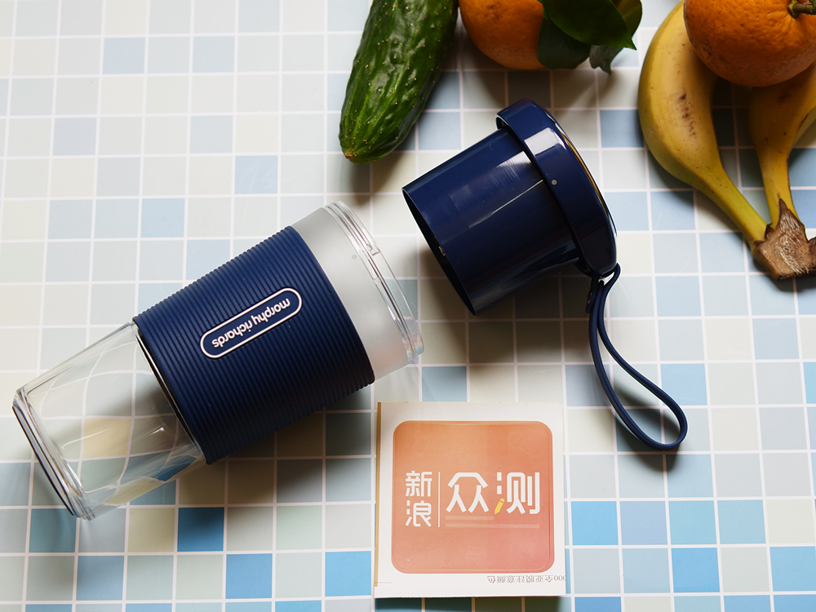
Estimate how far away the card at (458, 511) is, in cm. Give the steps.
Edge pixels: (469, 403), (469, 597)
True size ≈ 9.0 cm
Apparent size = 597 − 403 = 194 px
Focal length ≈ 2020 px
Distance from the camera = focal length × true size / apparent size = 2020 × 9.0 / 194 = 93.7 cm
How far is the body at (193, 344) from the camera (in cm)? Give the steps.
Edge pixels: (33, 451), (391, 273)
True size ≈ 18.2 cm
Apparent size = √((391 − 33)² + (451 − 273)²) = 400 px
Distance from the camera = focal length × true size / apparent size = 2020 × 18.2 / 400 = 91.9 cm
